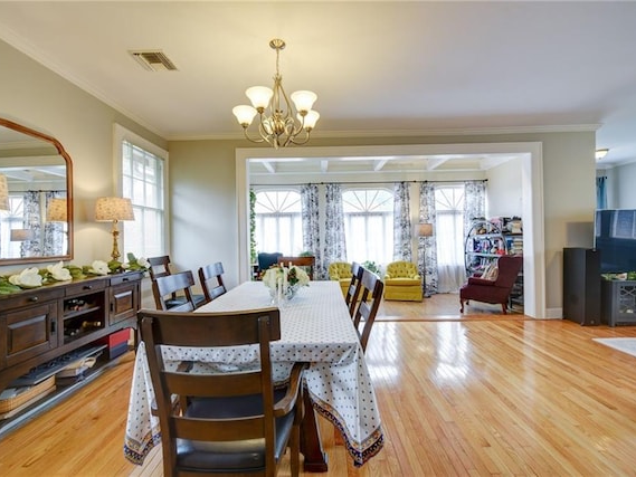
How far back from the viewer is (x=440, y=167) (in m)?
7.44

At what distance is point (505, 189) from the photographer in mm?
6649

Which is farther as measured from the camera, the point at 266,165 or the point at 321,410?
the point at 266,165

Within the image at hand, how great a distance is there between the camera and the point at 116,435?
1928 mm

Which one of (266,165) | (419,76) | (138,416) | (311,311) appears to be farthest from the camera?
(266,165)

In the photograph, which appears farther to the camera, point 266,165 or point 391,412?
point 266,165

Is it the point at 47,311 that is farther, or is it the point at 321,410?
the point at 47,311

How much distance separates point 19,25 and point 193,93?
1.29m

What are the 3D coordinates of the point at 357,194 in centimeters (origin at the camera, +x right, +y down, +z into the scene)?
(91, -103, 756)

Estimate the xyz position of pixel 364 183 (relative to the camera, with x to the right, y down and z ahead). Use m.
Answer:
(1.08, -1.27, 7.45)

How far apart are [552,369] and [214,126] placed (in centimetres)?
445

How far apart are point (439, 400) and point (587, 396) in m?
1.07

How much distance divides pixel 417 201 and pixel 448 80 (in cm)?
453

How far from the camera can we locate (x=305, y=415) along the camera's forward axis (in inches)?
61.7

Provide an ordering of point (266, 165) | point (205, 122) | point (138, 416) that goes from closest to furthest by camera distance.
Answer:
1. point (138, 416)
2. point (205, 122)
3. point (266, 165)

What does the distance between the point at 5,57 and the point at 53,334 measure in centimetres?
195

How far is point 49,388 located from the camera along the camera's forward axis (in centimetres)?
227

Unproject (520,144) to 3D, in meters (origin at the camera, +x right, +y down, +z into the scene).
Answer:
(2.76, -1.28, 4.43)

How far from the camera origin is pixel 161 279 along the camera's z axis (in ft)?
6.04

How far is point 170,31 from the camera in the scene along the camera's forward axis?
221cm

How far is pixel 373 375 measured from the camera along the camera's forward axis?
2.73m

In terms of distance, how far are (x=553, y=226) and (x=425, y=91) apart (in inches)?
110

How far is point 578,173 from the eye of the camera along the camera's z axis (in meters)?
4.43
